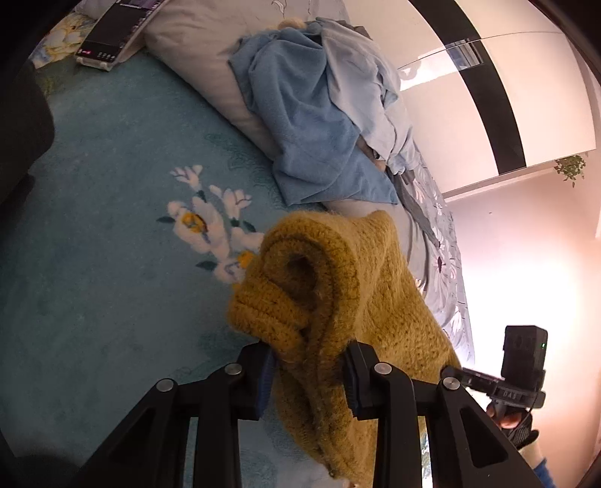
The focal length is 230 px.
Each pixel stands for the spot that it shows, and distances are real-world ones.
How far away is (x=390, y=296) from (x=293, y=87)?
261 mm

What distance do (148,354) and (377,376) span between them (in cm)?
16.0

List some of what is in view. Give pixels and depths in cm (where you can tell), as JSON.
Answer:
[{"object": "long pale grey pillow", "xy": [195, 56]}, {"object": "light blue garment", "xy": [360, 86], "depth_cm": 25.1}, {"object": "white case", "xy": [112, 33]}, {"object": "mustard-yellow knitted sweater", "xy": [338, 300], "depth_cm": 9.4}, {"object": "crumpled blue towel", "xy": [300, 124], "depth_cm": 24.4}]

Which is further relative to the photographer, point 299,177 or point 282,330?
point 299,177

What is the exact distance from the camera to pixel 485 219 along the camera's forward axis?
225.2cm

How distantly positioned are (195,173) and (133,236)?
90 millimetres

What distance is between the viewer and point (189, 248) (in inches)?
7.20

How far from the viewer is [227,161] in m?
0.229

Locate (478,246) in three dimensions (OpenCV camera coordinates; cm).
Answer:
(208.8, -20.6, 217.5)

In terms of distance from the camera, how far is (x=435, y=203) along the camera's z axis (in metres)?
0.958

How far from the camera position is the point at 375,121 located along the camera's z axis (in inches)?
11.83

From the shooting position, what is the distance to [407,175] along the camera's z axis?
621 millimetres

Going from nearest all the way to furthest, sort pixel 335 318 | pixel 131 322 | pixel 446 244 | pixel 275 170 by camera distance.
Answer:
pixel 335 318 < pixel 131 322 < pixel 275 170 < pixel 446 244

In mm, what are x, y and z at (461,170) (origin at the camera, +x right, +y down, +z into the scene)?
(1219, -723, 1369)

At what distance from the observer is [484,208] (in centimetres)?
233.9

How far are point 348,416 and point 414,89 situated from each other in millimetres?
1677

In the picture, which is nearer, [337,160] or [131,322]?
[131,322]

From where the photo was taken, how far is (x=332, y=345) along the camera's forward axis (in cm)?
9.4
